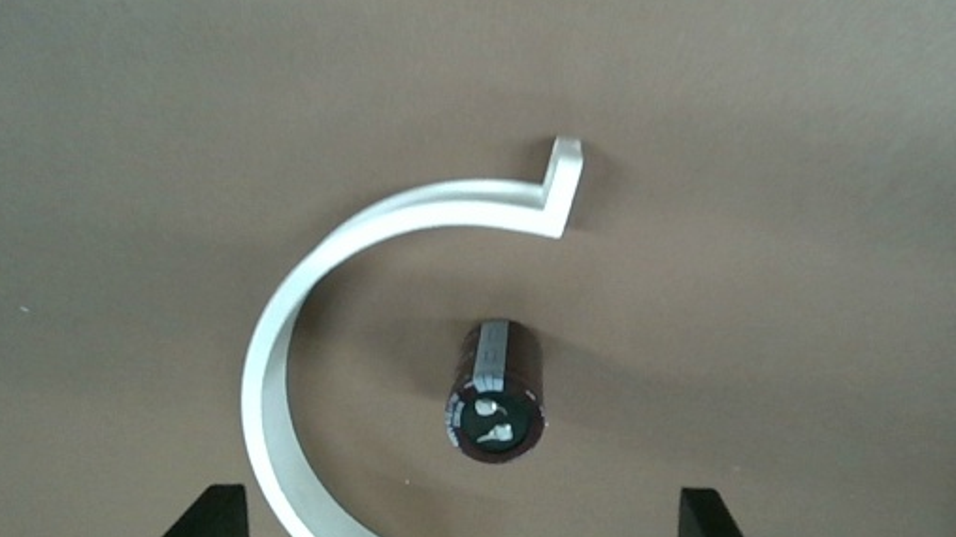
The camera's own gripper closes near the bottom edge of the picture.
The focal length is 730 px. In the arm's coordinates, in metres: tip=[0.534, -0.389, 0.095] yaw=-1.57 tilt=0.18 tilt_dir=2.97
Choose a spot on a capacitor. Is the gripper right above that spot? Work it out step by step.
Capacitor: pixel (493, 413)
Where the gripper would land: (479, 417)
Offset right in the image ~ 0.004 m
Offset up in the image ~ 0.001 m
Image right, in the arm's axes = (cos(yaw), sin(yaw)) = (cos(-1.57), sin(-1.57)) = (0.001, -1.000)
Image up, in the arm's axes = (-sin(yaw), cos(yaw)) = (1.000, 0.001)
Move = offset right * image right + offset up * image up = 0.004 * (0.001, -1.000) + 0.001 * (1.000, 0.001) = (0.001, -0.004) m
Goal = tip + move = (0.534, -0.389) + (0.001, -0.004) = (0.535, -0.393) m
Distance to move = sqrt(0.001**2 + (-0.004)**2) = 0.004 m
Lined up (within 0.02 m)? 0.004 < 0.02, so yes
